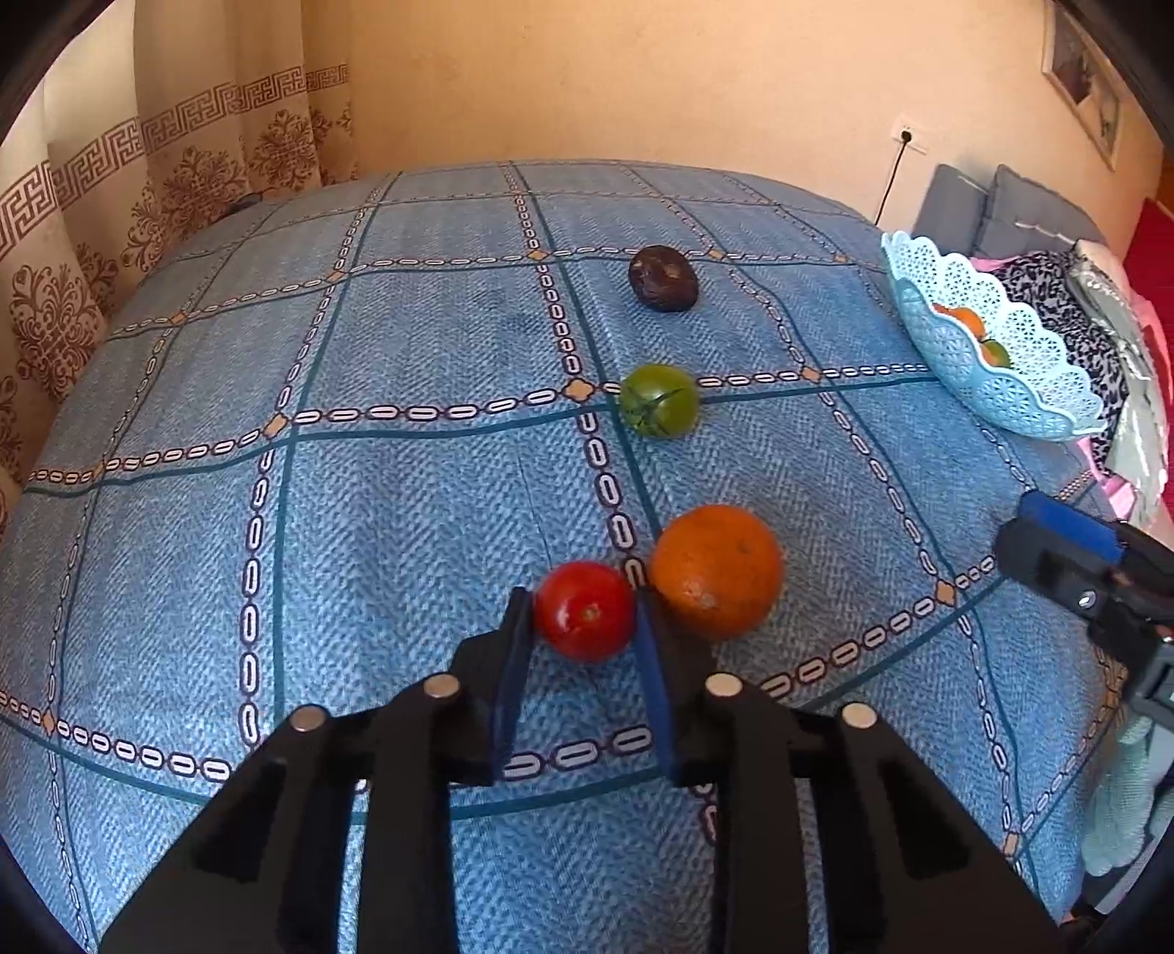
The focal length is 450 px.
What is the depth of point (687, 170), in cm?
43.7
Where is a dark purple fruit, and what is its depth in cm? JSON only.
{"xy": [662, 276], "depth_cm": 21.7}
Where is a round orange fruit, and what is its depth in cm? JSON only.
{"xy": [719, 568], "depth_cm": 11.2}
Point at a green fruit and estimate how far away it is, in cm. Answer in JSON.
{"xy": [658, 395], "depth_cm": 15.9}
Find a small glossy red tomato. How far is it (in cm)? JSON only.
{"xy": [585, 604], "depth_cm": 11.0}
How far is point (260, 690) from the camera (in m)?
0.099
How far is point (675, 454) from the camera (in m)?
0.172
